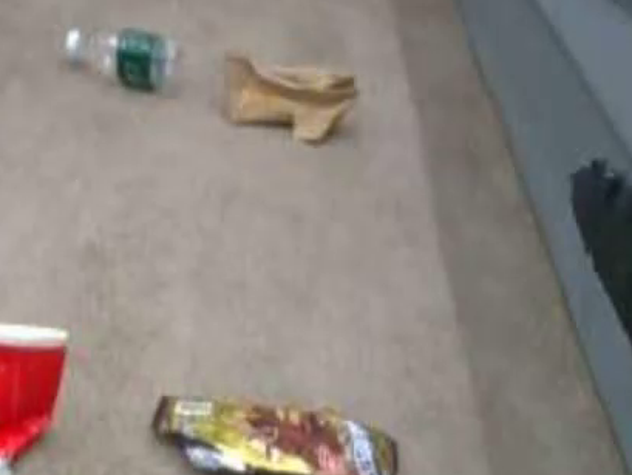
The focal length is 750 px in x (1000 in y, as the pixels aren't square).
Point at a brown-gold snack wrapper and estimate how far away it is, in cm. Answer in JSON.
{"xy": [249, 438], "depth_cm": 60.0}
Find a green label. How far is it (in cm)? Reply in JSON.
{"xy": [141, 48], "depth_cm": 107.8}
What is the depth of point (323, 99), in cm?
103.9
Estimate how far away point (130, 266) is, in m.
0.797
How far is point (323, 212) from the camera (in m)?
0.905
